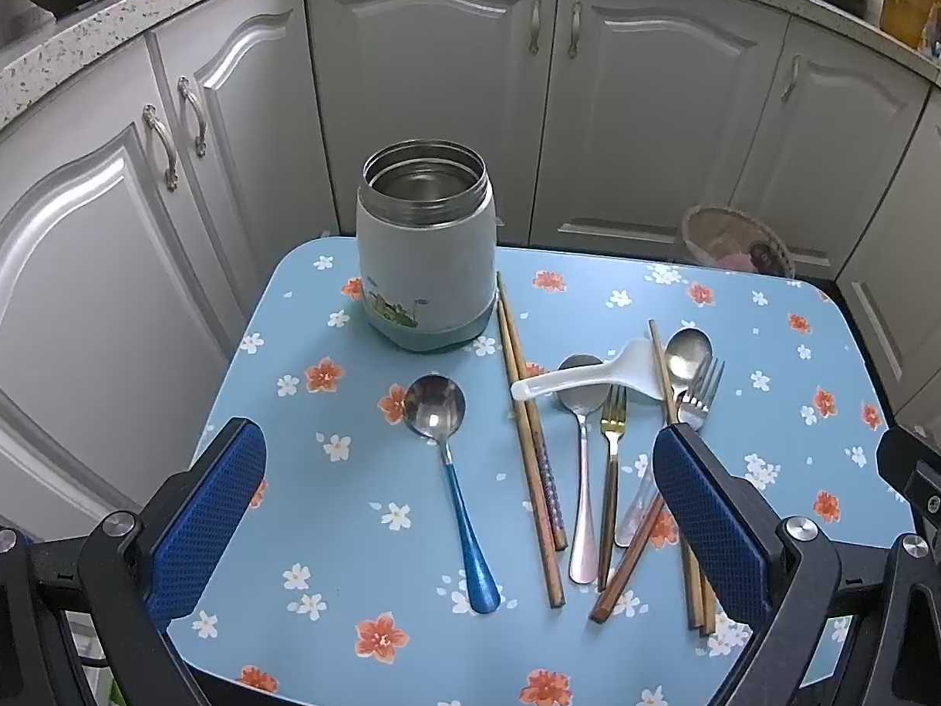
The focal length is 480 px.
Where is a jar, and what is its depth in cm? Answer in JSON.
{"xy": [427, 236], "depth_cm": 28.7}
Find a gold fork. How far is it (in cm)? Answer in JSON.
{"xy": [616, 403], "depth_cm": 32.1}
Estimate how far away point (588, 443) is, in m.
0.308
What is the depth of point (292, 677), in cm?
19.7
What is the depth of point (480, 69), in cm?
81.1
